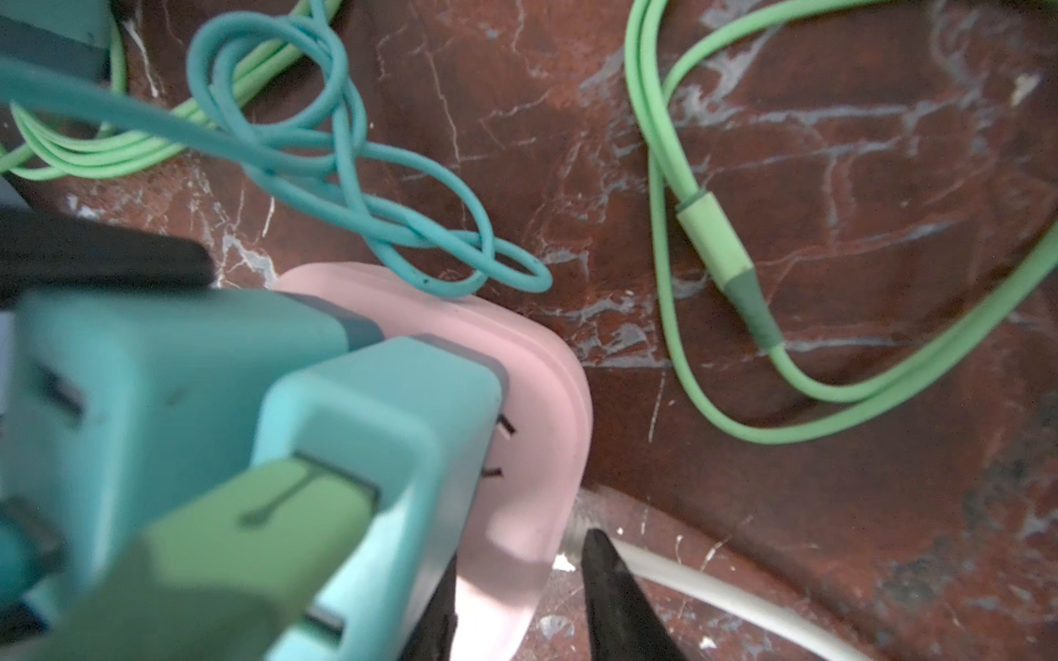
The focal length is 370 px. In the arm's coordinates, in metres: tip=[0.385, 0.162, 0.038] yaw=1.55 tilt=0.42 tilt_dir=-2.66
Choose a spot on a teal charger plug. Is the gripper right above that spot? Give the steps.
Teal charger plug: at (145, 375)
Going straight down, the gripper lands at: (511, 544)
Error right in the image ~ -0.029 m
Error up in the image ~ 0.051 m
Image right, in the arm's axes = (cos(yaw), sin(yaw)) = (cos(1.55), sin(1.55)) = (0.021, 1.000)
Image up, in the arm's axes = (-sin(yaw), cos(yaw)) = (-1.000, 0.021)
Move = error right * image right + error up * image up = -0.029 * (0.021, 1.000) + 0.051 * (-1.000, 0.021) = (-0.052, -0.028) m
Goal = tip + move = (0.385, 0.162) + (-0.052, -0.028) = (0.333, 0.134) m
Length of the move = sqrt((-0.052)**2 + (-0.028)**2) = 0.059 m
Lined up (within 0.02 m)? 0.059 >= 0.02, so no
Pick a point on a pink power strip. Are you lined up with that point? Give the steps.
Pink power strip: at (523, 503)
Going straight down, the gripper lands at: (511, 544)
Error right in the image ~ 0.004 m
Error up in the image ~ 0.013 m
Image right, in the arm's axes = (cos(yaw), sin(yaw)) = (cos(1.55), sin(1.55)) = (0.021, 1.000)
Image up, in the arm's axes = (-sin(yaw), cos(yaw)) = (-1.000, 0.021)
Move = error right * image right + error up * image up = 0.004 * (0.021, 1.000) + 0.013 * (-1.000, 0.021) = (-0.013, 0.004) m
Goal = tip + move = (0.385, 0.162) + (-0.013, 0.004) = (0.372, 0.166) m
Length of the move = sqrt((-0.013)**2 + 0.004**2) = 0.014 m
Lined up (within 0.02 m)? 0.014 < 0.02, so yes
